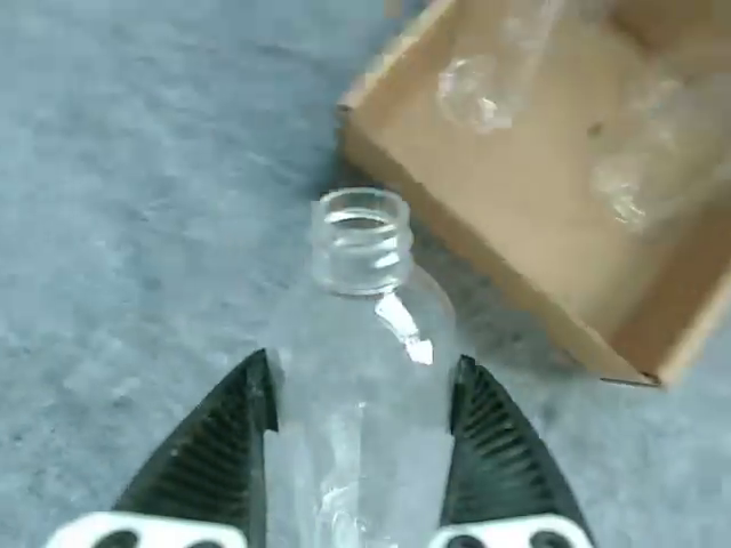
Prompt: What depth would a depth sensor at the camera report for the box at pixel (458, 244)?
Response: That's 0.209m.

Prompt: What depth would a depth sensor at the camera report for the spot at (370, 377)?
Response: That's 0.133m.

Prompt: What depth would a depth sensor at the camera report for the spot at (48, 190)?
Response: That's 0.207m.

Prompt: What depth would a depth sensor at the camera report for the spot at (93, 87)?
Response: That's 0.216m.

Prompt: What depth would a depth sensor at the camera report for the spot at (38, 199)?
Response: That's 0.206m.

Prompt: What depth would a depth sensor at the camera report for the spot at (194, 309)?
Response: That's 0.205m.

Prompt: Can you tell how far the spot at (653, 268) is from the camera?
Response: Around 0.233m.

